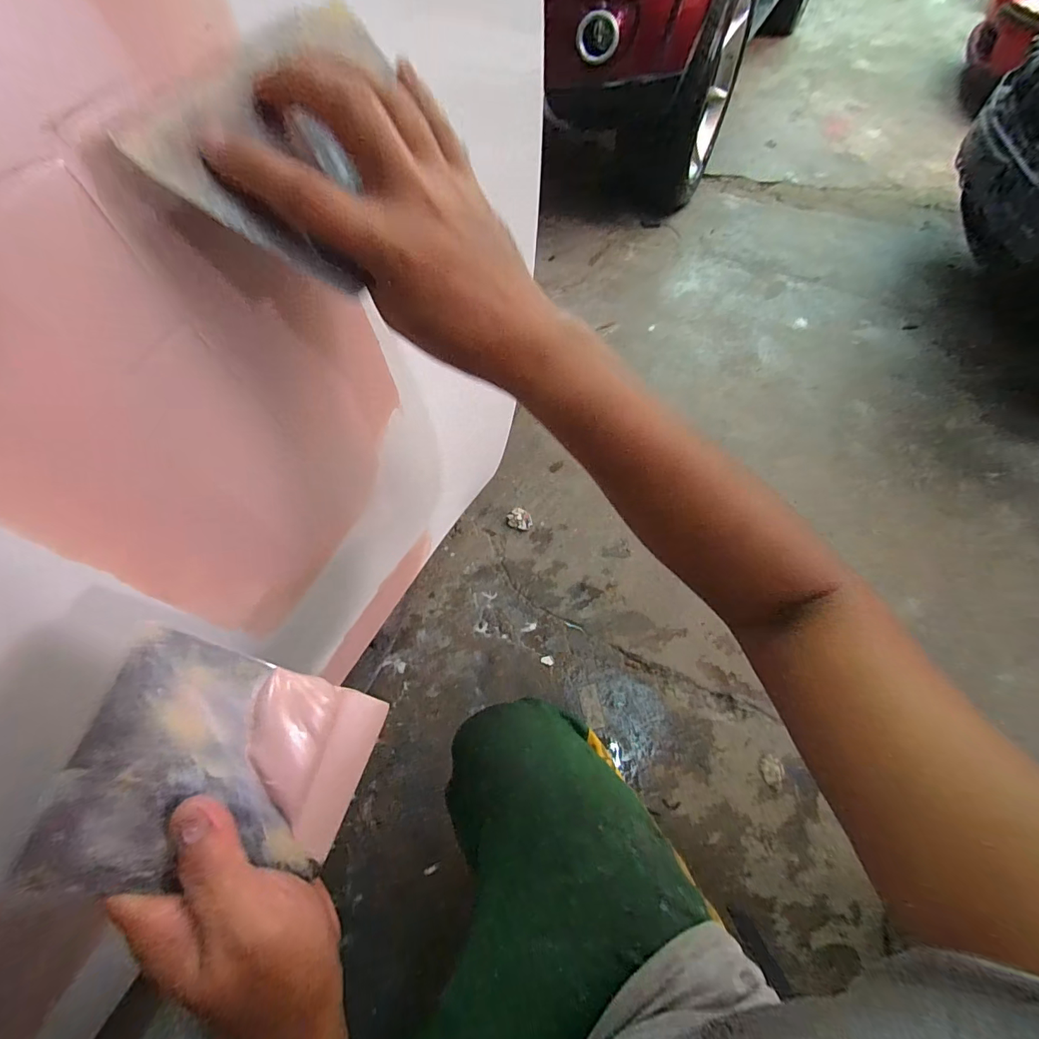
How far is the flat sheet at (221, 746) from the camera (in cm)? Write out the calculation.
Edges: (73, 751), (333, 841)
Physical size ~ 13.6 cm
Apparent size = sqrt((333 - 73)**2 + (841 - 751)**2) = 275 px
Focal length ~ 460 px
Distance from the camera = focal length * physical size / apparent size = 460 * 13.6 / 275 = 22.7 cm
